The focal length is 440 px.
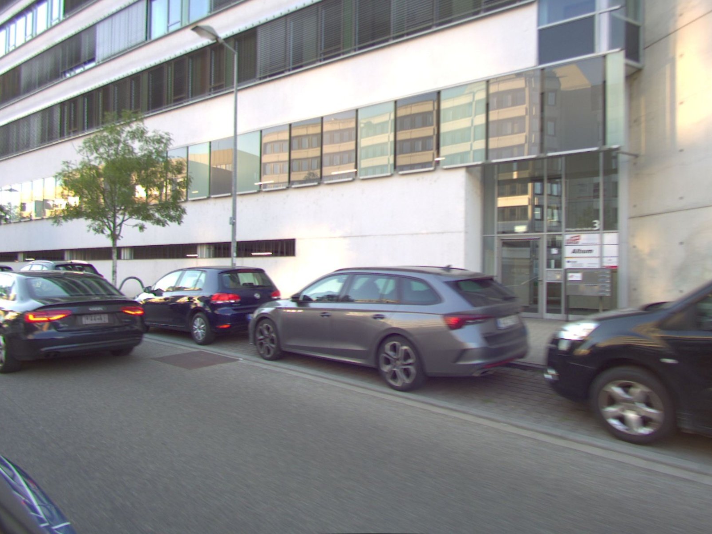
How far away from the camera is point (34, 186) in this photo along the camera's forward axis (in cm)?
2755

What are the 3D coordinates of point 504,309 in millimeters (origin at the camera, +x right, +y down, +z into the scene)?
(1670, 469, 4909)

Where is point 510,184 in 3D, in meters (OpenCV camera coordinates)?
(5.60, -2.92, 15.78)

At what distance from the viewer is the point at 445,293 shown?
5.04m

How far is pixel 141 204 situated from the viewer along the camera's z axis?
12582 millimetres

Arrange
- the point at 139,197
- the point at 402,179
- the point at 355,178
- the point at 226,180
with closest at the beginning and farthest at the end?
the point at 139,197, the point at 402,179, the point at 355,178, the point at 226,180

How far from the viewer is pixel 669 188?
32.2 feet

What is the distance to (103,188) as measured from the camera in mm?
11964

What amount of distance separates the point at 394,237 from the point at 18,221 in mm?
25184

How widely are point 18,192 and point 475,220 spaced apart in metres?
27.7

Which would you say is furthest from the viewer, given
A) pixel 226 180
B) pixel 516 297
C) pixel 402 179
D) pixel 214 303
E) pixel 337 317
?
pixel 226 180

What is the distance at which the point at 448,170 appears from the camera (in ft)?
39.8

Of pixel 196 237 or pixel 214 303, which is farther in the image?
pixel 196 237

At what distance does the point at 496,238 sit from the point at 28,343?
12131 mm

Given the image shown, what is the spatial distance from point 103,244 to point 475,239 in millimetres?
18146

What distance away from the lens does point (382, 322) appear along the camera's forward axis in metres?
5.39

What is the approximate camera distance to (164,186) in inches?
529

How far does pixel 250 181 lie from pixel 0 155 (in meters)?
22.0

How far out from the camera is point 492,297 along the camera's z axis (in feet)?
16.6

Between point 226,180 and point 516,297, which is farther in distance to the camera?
point 226,180

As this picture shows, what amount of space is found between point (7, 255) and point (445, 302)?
1559 inches

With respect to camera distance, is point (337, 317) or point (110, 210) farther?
point (110, 210)

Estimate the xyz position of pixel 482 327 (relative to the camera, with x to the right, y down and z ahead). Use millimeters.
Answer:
(1392, 650, 4823)
